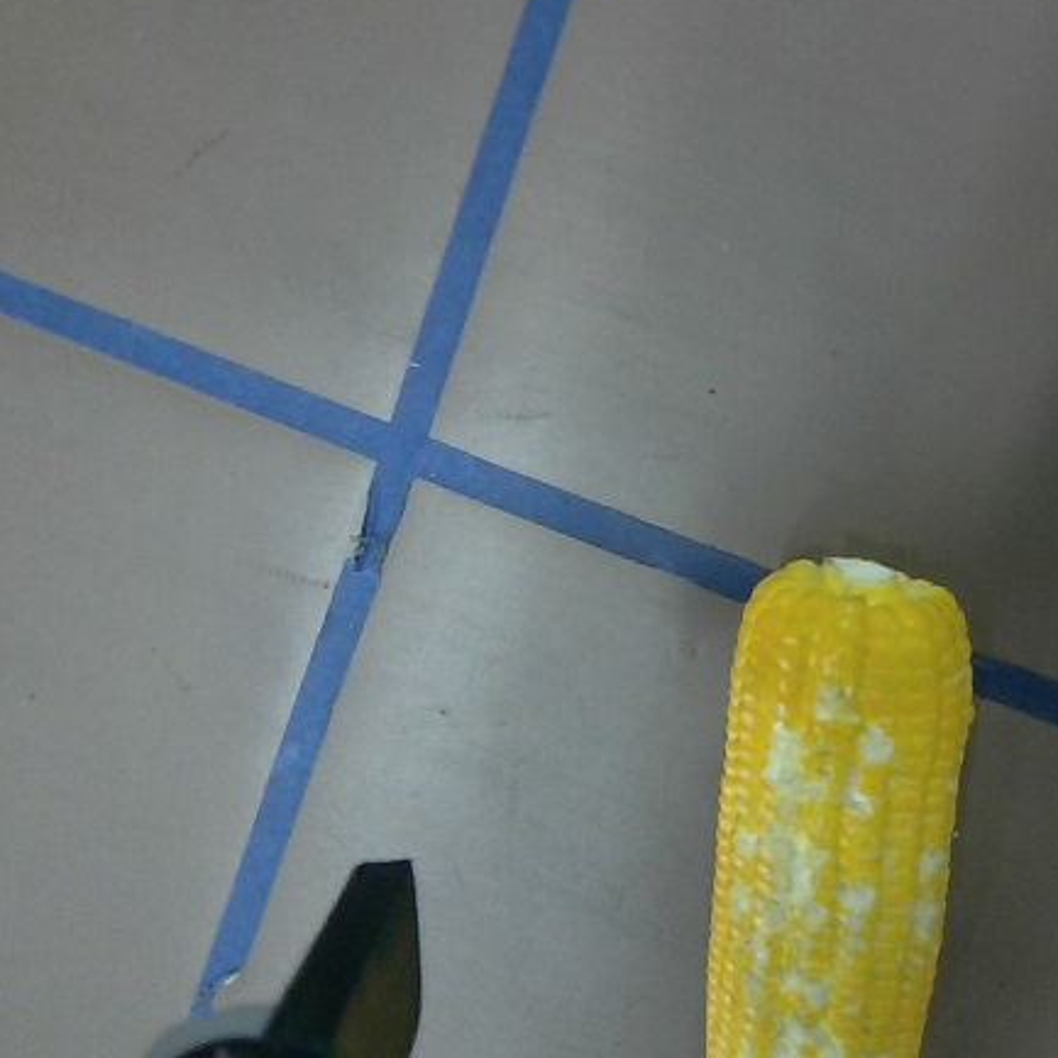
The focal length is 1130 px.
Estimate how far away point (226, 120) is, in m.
0.271
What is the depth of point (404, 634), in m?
0.282
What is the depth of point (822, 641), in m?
0.226
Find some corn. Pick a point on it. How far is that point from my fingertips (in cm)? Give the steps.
Where the fingertips would meet: pixel (754, 882), depth ≈ 16.0 cm
Corn: pixel (851, 702), depth ≈ 22.4 cm
Ahead = object depth − fingertip depth = 22.4 − 16.0 = 6.4 cm
Right of the fingertips ≈ 2.4 cm
Down from the fingertips ≈ -1.3 cm
Total distance = √(ahead² + right² + down²) = √(6.4² + 2.4² + (-1.3)²) = 7.0 cm
